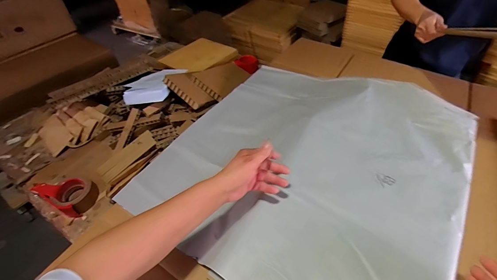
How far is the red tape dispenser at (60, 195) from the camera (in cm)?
75.0
